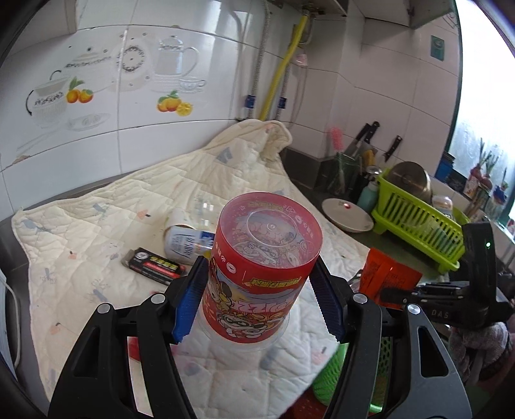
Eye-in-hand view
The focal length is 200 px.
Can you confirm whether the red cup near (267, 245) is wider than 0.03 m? yes
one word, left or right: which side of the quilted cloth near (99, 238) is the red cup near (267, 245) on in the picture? right
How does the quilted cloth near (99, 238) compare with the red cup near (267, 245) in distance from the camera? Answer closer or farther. farther
